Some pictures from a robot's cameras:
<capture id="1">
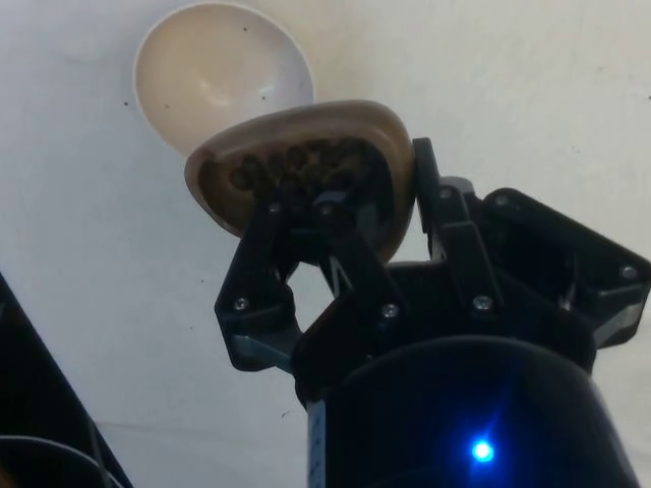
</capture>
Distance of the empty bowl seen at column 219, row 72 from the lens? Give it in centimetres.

Approx. 44.7 centimeters

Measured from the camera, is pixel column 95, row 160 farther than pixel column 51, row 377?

No

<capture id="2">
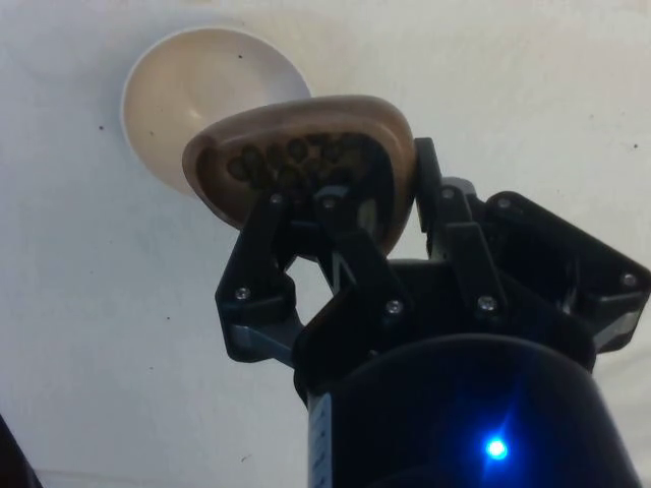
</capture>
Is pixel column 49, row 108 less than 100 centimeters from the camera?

Yes

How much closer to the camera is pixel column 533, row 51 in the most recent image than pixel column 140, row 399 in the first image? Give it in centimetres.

29.1 centimeters

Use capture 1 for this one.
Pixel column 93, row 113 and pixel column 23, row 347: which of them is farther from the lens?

Pixel column 23, row 347

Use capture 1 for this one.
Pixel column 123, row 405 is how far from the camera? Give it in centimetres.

Approx. 72.2 centimeters

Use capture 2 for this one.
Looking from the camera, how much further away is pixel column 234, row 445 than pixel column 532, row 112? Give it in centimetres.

Approx. 22.5 centimeters

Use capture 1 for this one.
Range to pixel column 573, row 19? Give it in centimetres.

Approx. 42.7 centimeters

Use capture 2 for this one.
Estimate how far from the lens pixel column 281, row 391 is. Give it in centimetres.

Approx. 62.5 centimeters

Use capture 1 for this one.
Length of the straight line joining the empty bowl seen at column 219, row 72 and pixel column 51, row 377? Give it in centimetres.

Approx. 42.8 centimeters

